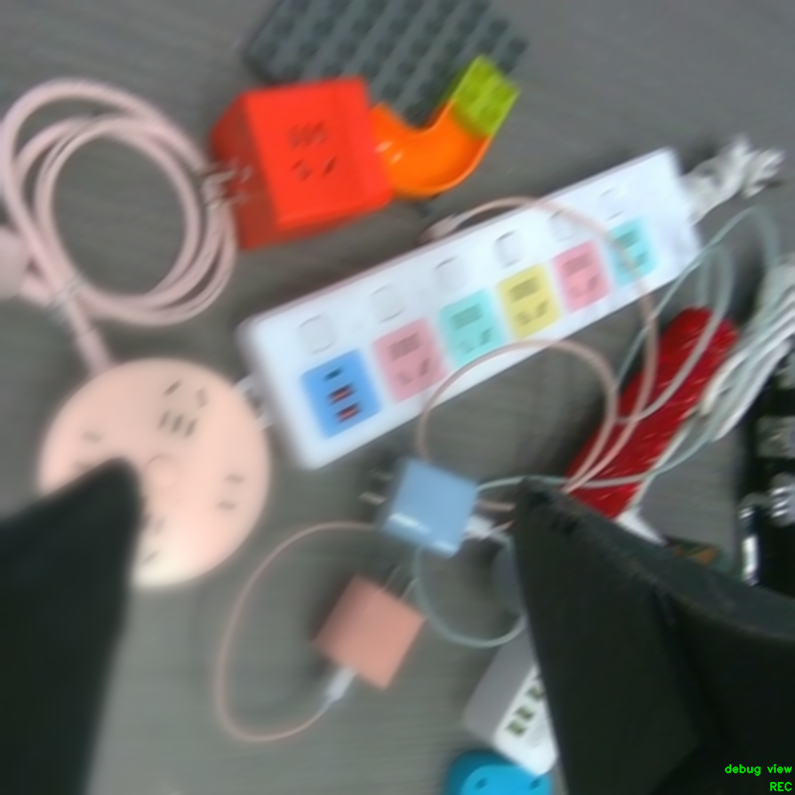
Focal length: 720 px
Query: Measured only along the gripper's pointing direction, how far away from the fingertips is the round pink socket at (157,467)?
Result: I'd say 0.097 m.
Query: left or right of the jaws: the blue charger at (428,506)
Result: Right for the blue charger at (428,506).
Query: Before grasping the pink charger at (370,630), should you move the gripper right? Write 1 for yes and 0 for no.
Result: 1
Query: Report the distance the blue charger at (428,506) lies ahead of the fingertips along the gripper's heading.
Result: About 0.114 m.
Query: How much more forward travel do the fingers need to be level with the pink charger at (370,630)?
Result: Around 0.061 m to go.
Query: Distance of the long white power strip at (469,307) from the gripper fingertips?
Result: 0.251 m.
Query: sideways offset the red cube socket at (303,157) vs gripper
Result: I'd say 0.013 m left.
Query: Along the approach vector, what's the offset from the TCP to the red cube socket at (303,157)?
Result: Around 0.198 m forward.
